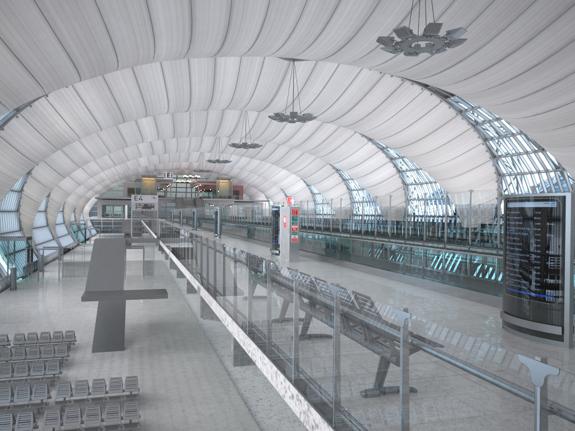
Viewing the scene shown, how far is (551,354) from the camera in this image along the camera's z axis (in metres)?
5.74

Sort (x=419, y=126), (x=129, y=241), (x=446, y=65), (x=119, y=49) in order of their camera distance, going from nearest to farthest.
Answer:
1. (x=119, y=49)
2. (x=129, y=241)
3. (x=446, y=65)
4. (x=419, y=126)

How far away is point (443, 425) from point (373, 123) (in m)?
49.7

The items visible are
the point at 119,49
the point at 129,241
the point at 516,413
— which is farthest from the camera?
the point at 129,241

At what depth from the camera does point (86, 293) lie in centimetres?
2223

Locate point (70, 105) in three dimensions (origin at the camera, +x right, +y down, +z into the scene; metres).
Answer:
(-17.00, -8.60, 39.00)

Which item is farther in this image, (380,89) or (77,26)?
(380,89)

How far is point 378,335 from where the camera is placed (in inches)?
119

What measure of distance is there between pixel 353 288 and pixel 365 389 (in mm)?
7583

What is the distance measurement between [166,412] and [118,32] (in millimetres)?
18024

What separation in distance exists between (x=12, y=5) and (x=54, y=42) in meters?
2.66

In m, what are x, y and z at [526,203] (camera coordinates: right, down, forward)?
(3.09, -0.15, 6.45)

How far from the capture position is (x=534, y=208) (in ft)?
20.8

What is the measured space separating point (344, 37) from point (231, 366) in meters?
19.7

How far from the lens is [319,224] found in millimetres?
21468

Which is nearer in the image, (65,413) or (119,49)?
(65,413)

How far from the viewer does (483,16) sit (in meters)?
27.8

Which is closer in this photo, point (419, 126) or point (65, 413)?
point (65, 413)

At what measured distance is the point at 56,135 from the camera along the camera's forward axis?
41094mm

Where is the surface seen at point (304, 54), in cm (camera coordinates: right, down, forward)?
(108, -1055, 3253)

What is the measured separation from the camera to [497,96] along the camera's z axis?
116ft

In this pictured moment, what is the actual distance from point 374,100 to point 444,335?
4626cm

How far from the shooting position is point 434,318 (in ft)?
25.2
